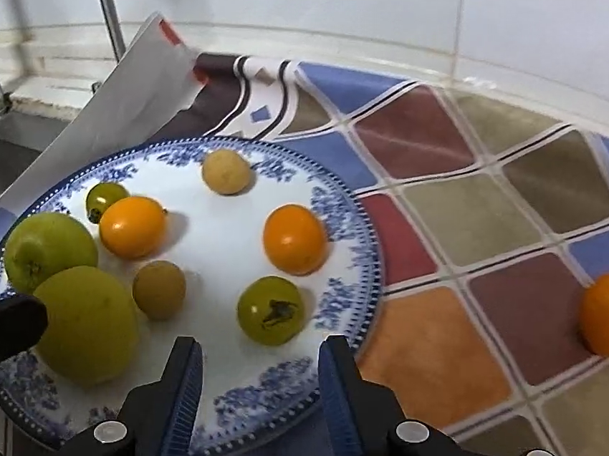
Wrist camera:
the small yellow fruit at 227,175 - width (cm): 3.0
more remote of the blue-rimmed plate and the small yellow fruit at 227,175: small yellow fruit
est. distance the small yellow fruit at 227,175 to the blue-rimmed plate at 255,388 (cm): 13.3
